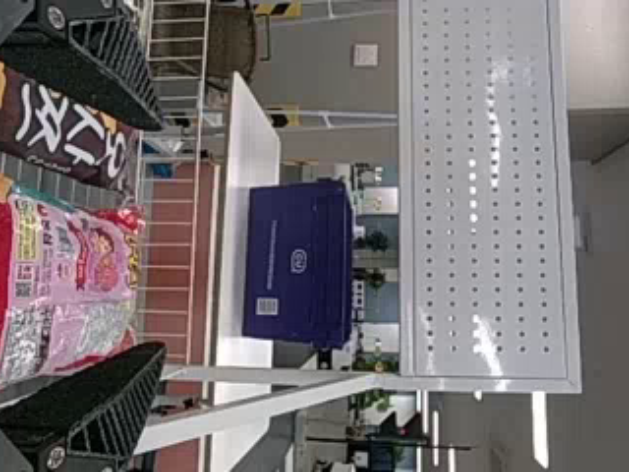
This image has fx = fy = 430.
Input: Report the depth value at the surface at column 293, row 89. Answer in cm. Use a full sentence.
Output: From the viewpoint of this photo, the surface at column 293, row 89 is 236.5 cm away.
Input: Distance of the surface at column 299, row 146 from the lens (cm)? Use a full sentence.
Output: In this image, the depth of the surface at column 299, row 146 is roughly 267.3 cm.
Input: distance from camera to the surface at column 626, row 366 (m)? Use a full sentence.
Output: Relative to the camera, the surface at column 626, row 366 sits at a depth of 2.358 m.
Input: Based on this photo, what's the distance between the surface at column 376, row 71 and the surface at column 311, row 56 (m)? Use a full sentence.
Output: The 3D distance between the surface at column 376, row 71 and the surface at column 311, row 56 comes to 0.376 m.
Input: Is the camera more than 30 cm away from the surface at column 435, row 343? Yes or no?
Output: Yes.
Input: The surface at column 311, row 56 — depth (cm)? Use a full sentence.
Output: The camera is separated from the surface at column 311, row 56 by 236.3 cm.
